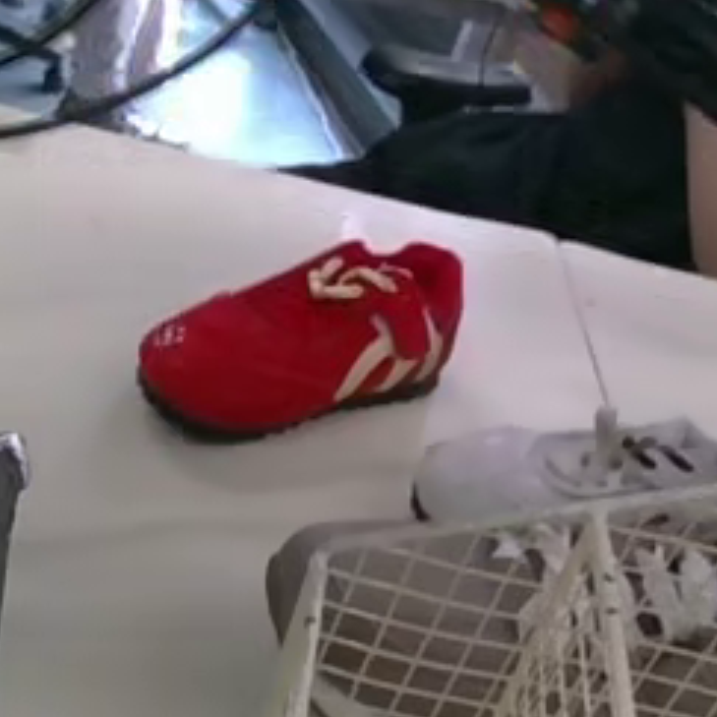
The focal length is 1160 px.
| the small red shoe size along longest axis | 0.155 m. |
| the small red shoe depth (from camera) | 0.508 m. |
